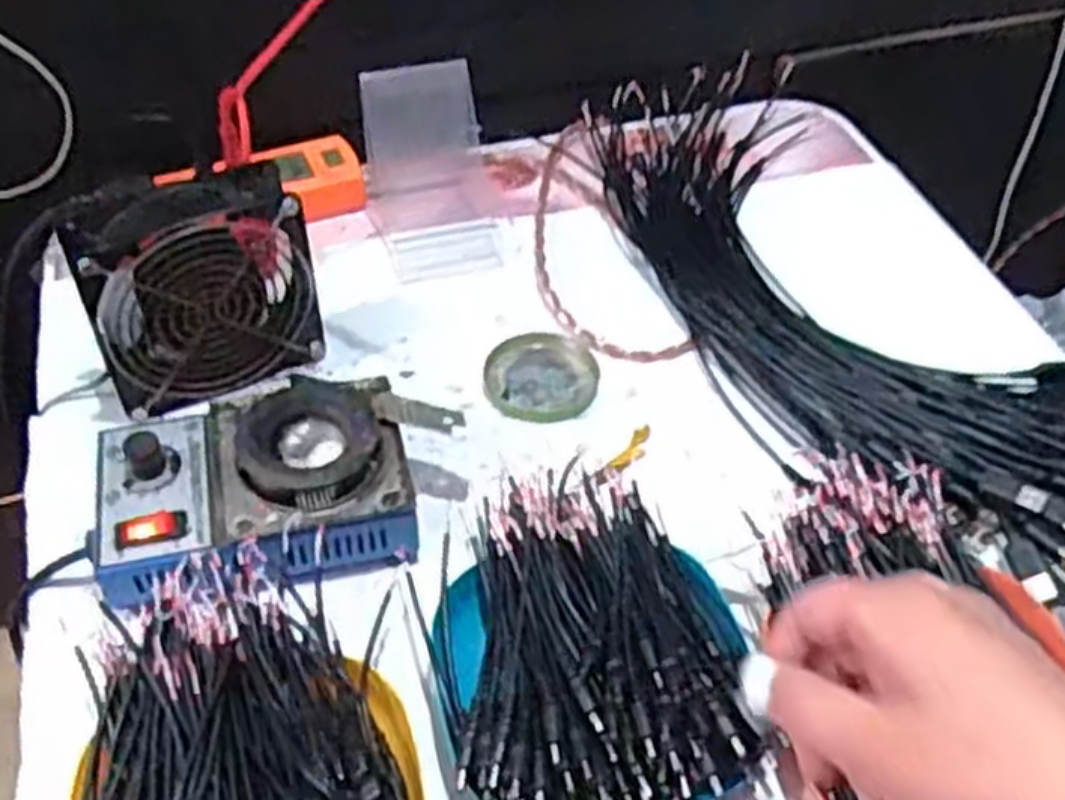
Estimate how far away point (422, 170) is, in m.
0.659
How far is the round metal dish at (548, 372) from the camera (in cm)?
63.7
